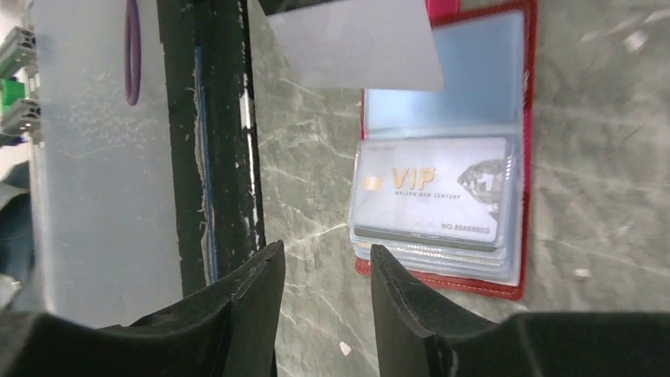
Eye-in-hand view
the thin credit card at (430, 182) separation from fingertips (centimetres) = 8.9
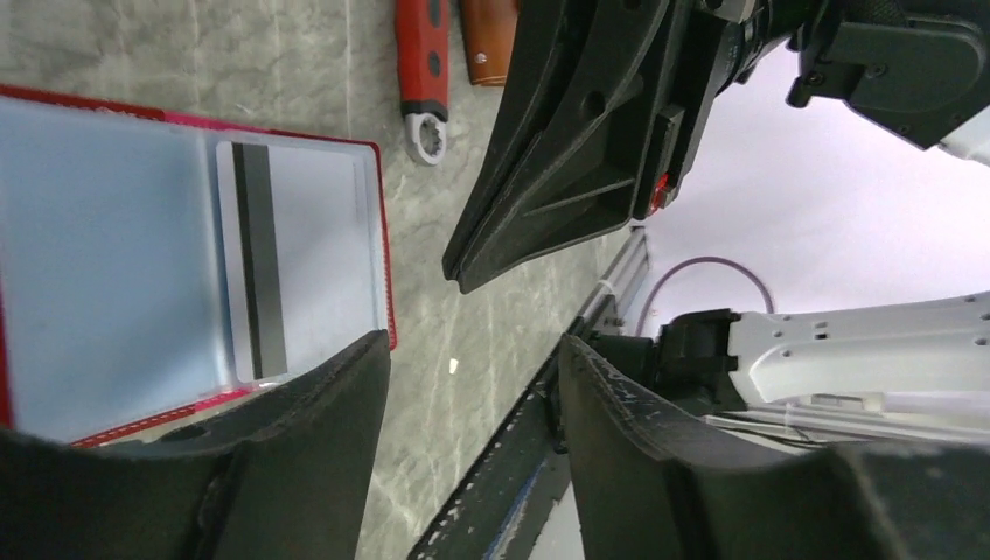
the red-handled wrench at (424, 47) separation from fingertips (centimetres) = 19.2
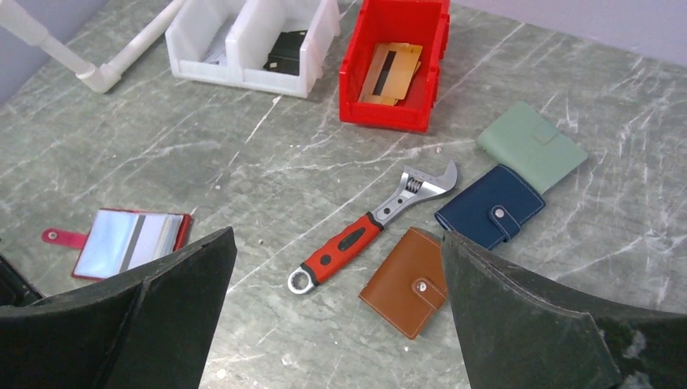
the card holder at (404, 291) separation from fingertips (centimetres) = 26.3
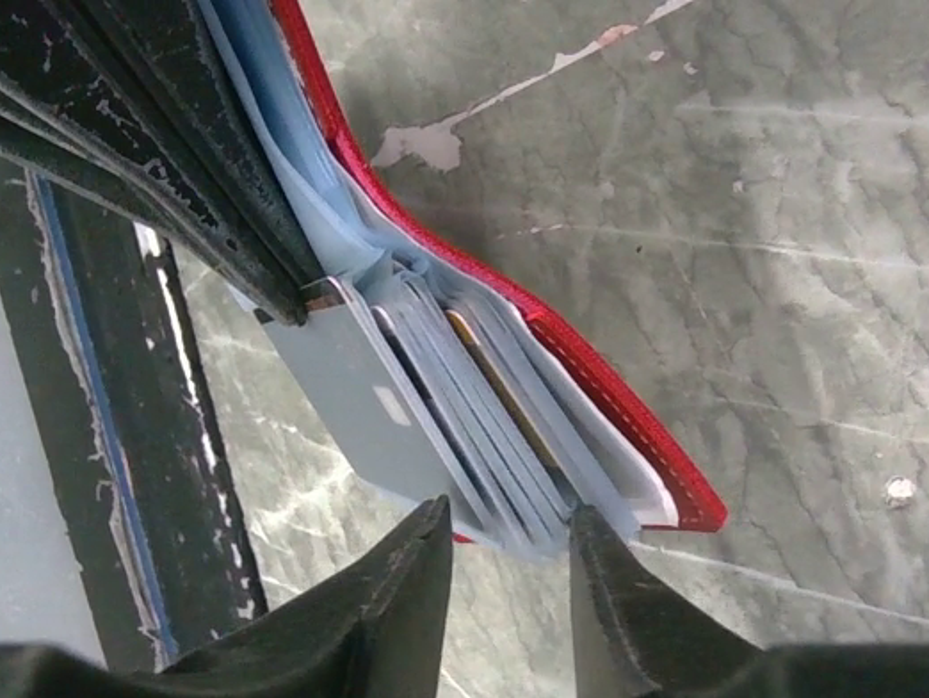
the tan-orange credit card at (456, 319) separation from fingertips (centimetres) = 4.0
